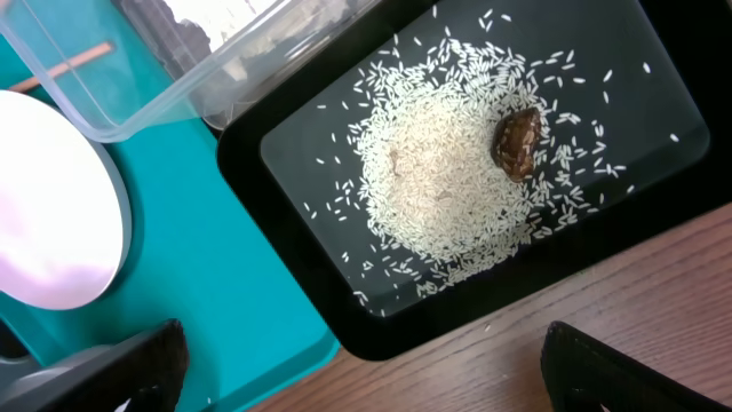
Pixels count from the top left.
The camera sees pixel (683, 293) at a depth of 24.1 cm.
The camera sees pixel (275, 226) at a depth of 25.8 cm.
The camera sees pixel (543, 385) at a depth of 27.8 cm.
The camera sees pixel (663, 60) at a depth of 20.9 cm.
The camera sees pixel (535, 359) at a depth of 27.4 cm.
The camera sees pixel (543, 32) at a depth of 21.7 cm.
